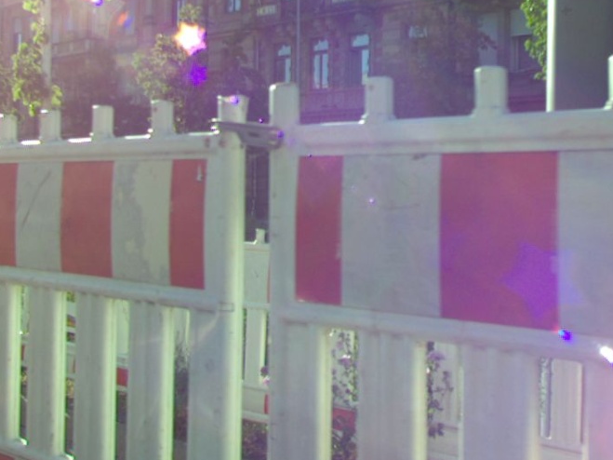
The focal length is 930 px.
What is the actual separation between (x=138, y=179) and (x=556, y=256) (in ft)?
117

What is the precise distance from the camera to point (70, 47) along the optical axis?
49665mm

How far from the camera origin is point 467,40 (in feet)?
95.5

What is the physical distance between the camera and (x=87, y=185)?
51055 millimetres

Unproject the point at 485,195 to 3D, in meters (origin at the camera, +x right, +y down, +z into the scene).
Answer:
(6.46, -1.24, 33.27)

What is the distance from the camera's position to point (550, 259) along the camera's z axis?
13587 millimetres

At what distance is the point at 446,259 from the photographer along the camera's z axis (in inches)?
578

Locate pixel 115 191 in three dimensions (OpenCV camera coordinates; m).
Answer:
(-10.10, -2.04, 49.70)

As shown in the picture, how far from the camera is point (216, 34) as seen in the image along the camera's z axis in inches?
1684

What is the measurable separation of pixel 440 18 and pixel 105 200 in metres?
25.0

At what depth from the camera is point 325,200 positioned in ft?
128

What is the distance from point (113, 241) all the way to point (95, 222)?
69.8 ft

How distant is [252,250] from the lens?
1856cm

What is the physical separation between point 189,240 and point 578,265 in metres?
8.80

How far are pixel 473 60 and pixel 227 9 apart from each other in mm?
14406

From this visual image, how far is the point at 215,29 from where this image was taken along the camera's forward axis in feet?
141

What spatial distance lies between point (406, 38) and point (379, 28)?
682cm

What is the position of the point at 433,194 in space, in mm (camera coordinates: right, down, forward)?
(4667, -1273, 33715)
